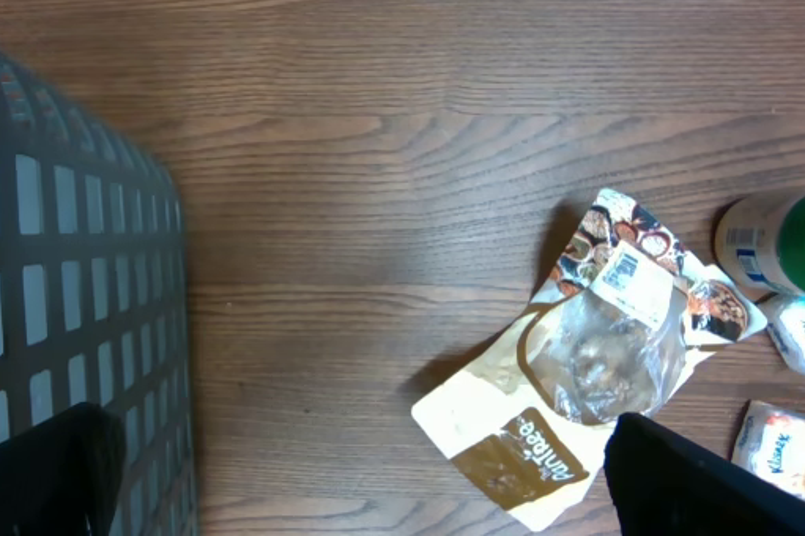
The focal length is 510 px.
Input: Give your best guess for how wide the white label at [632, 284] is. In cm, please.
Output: The white label at [632, 284]: about 4.8 cm.
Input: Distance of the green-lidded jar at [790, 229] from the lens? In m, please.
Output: Approximately 0.292 m.
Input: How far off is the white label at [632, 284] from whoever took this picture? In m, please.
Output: The camera is 0.320 m from the white label at [632, 284].
